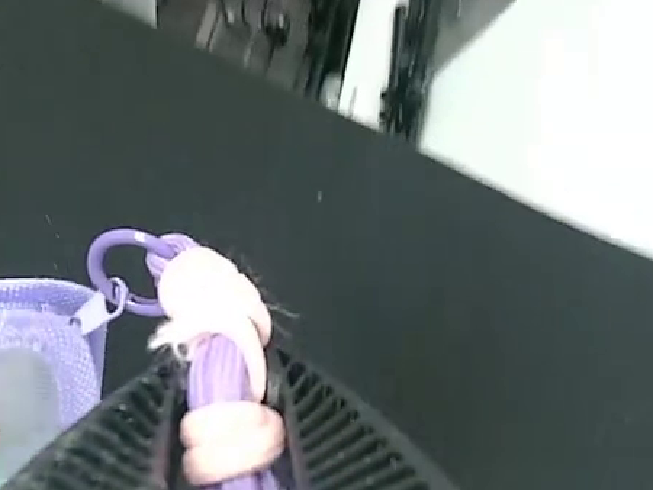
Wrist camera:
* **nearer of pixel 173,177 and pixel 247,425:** Pixel 247,425.
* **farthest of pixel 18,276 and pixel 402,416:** Pixel 402,416.
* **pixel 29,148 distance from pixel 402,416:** 8.5 inches.
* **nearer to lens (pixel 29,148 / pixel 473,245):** Pixel 29,148.
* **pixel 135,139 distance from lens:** 12.4 inches.
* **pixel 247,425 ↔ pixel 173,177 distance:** 9.0 inches.
